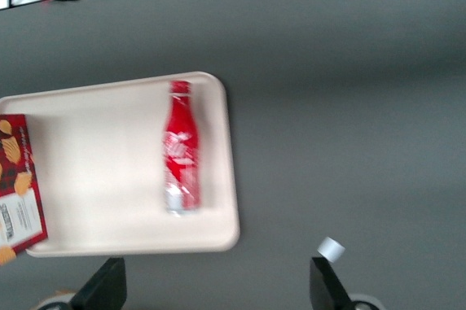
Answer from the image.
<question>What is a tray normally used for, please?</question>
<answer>Holding or carrying items</answer>
<question>Relative to the TCP, is the tray at [117, 189] off to the right? Answer yes or no.</question>
<answer>No.</answer>
<question>How far to go forward till I'm level with the tray at [117, 189]? Measure in cm. Just the number.</question>
<answer>33.8</answer>
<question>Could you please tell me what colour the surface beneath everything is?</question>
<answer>Dark grey</answer>
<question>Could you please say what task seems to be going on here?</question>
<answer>A gripper seems to be placing items on a tray or picking them up from it.</answer>
